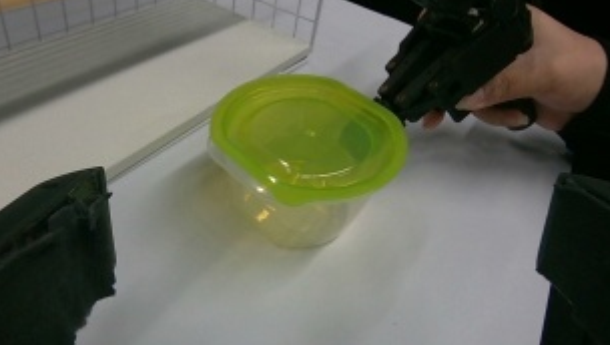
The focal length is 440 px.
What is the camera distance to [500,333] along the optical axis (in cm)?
23.8

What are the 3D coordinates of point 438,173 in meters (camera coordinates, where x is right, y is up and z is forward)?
(0.100, -0.001, 0.334)

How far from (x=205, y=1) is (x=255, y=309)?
356mm

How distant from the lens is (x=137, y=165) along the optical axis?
275mm

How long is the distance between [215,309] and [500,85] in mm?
223

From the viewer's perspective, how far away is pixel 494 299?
0.254m

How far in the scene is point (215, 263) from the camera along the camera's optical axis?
23.4cm

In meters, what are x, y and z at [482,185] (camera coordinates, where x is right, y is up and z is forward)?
(0.133, -0.010, 0.333)

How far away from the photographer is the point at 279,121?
25.4 cm

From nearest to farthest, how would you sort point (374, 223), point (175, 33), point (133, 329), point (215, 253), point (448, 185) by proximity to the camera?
point (133, 329) < point (215, 253) < point (374, 223) < point (448, 185) < point (175, 33)

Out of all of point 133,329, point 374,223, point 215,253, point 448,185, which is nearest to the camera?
point 133,329

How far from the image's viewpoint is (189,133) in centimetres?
30.9

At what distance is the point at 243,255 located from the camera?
0.242 meters

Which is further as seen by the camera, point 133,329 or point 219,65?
point 219,65

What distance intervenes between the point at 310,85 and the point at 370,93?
15.4 centimetres

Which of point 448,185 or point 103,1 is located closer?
point 448,185

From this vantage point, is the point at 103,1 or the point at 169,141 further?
the point at 103,1

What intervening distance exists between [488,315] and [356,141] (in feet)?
0.397

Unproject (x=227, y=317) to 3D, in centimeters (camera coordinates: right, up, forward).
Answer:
(-3.8, -7.1, 21.2)

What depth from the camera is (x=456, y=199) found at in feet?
1.034

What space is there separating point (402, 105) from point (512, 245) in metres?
0.117

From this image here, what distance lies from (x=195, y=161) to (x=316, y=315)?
0.132 meters

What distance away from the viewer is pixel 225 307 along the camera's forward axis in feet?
0.710
